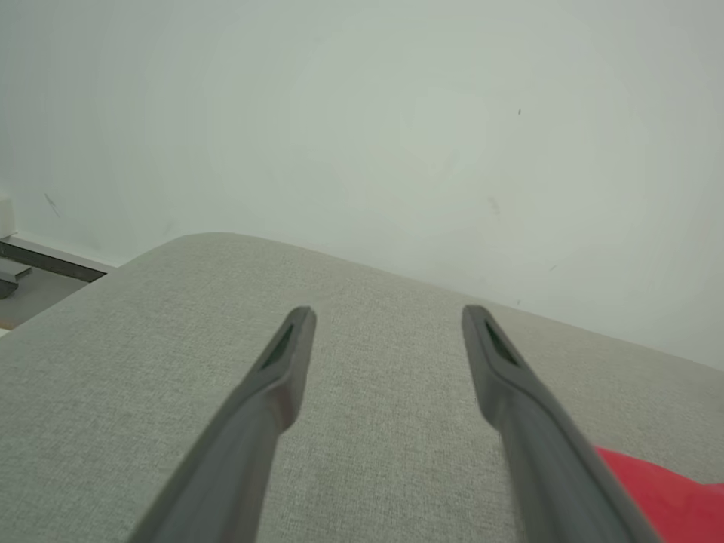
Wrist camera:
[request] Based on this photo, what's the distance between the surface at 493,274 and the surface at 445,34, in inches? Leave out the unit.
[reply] 15.4
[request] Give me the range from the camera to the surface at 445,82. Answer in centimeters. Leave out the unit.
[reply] 53.8
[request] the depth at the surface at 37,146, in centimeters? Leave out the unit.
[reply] 67.8
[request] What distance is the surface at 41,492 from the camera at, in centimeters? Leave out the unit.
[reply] 17.0
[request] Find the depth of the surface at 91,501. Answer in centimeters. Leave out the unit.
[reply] 17.1
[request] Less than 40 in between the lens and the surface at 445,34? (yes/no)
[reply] Yes
